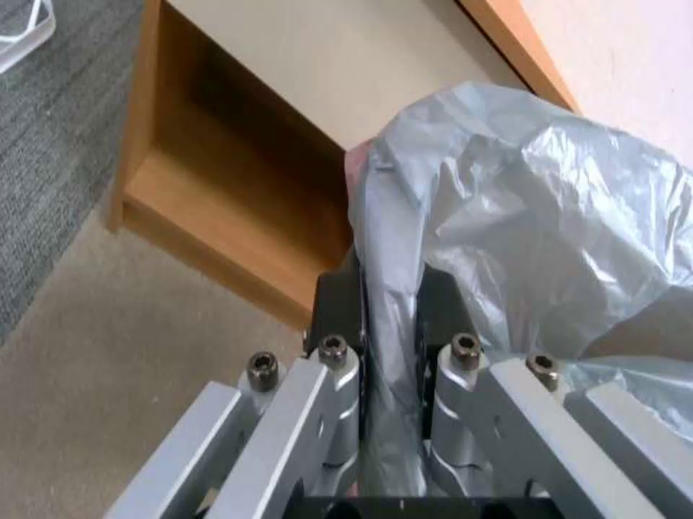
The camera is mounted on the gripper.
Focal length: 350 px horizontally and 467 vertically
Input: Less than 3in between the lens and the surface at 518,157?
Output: nope
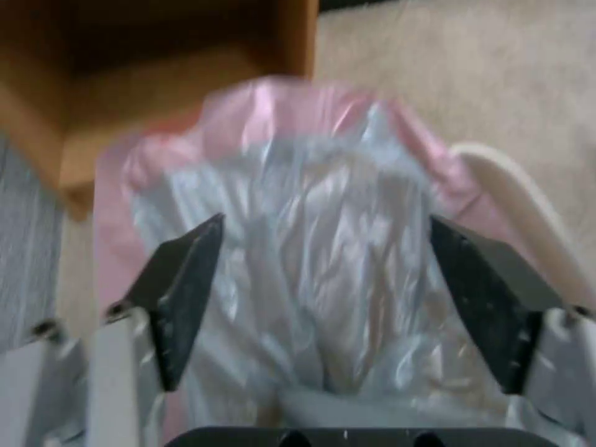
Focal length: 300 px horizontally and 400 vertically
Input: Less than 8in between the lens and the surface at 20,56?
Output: nope
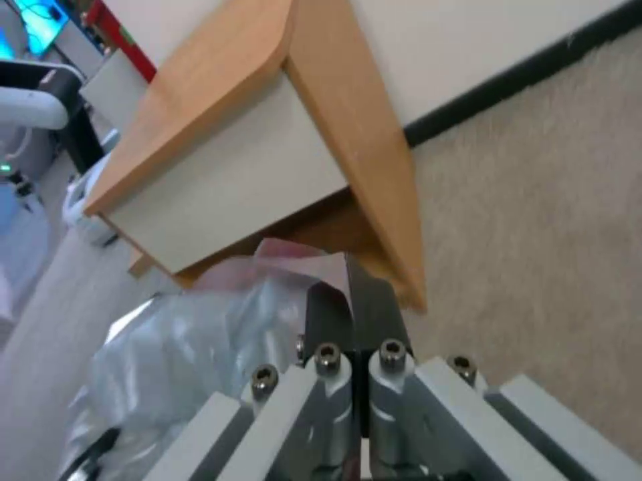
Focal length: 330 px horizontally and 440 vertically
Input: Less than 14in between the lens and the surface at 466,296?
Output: nope
